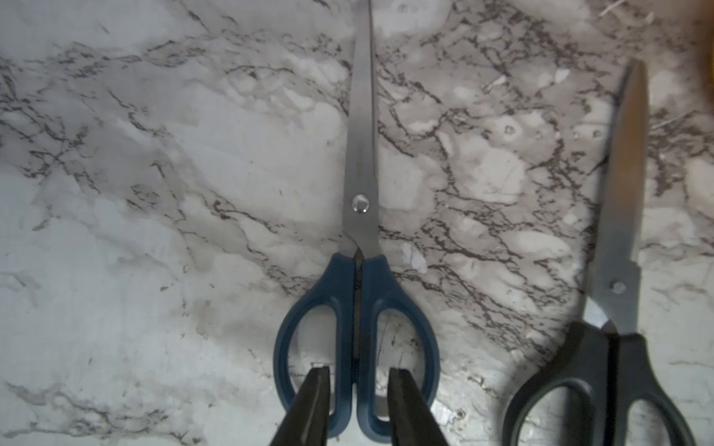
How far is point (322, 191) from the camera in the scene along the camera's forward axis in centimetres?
12.0

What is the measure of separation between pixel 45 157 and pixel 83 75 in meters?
0.04

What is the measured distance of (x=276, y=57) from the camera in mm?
120

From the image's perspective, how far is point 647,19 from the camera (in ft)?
0.35

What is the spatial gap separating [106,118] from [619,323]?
23.2 centimetres

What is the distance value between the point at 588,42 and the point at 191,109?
0.549ft

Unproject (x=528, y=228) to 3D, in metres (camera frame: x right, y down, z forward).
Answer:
(0.070, 0.002, 0.113)

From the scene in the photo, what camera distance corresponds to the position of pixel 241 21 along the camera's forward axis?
0.397 feet

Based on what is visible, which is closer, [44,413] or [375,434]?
[375,434]

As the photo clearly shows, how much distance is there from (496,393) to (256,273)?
113 mm

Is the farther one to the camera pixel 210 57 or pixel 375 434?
pixel 210 57

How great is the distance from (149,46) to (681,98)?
22.2 centimetres

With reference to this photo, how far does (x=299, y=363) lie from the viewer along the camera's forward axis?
12.2 centimetres

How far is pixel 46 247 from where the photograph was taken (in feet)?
0.43

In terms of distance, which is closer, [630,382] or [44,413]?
[630,382]

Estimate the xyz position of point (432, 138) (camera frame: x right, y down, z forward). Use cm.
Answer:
(3.1, -3.3, 11.5)

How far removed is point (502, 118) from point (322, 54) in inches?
3.13

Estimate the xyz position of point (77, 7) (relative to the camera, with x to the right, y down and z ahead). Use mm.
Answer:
(-128, -92, 127)

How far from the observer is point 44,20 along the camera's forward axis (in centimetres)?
12.9

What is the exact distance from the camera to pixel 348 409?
0.346 feet

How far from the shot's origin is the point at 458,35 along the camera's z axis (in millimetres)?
113
